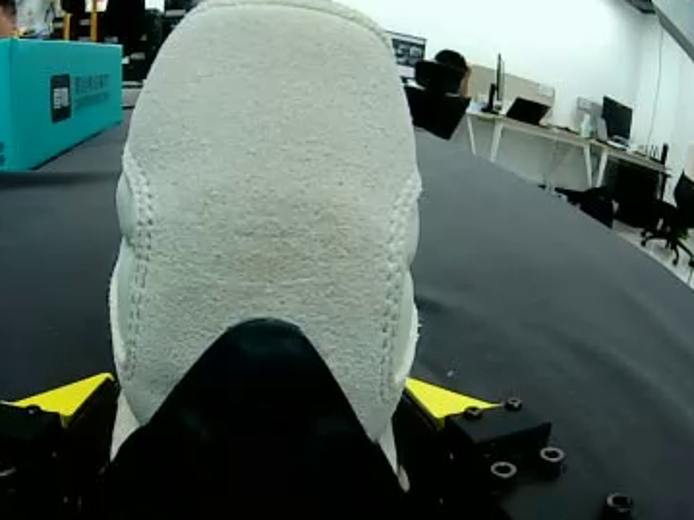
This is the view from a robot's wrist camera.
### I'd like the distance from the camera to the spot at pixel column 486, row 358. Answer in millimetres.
180 millimeters.

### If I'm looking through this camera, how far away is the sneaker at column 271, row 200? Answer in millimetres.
72 millimeters.

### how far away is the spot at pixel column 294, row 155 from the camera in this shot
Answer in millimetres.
73 millimeters.

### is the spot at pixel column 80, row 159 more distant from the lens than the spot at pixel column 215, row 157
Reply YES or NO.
YES.

